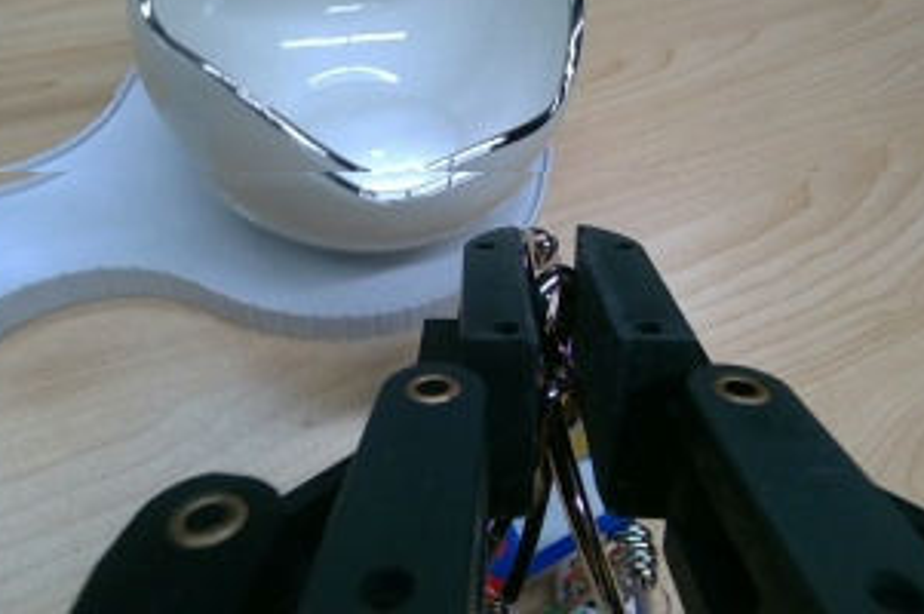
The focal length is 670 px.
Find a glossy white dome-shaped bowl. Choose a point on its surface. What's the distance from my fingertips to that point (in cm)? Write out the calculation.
Where the fingertips would meet: pixel (539, 290), depth ~ 11.4 cm
Glossy white dome-shaped bowl: pixel (357, 62), depth ~ 25.5 cm
Ahead = object depth - fingertip depth = 25.5 - 11.4 = 14.1 cm
Right of the fingertips ~ -5.7 cm
Down from the fingertips ~ -7.8 cm
Straight-line distance = sqrt(ahead**2 + right**2 + down**2) = sqrt(14.1**2 + (-5.7)**2 + (-7.8)**2) = 17.1 cm
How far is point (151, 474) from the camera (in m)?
0.19
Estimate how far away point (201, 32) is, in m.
0.21
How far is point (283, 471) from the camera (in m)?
0.20
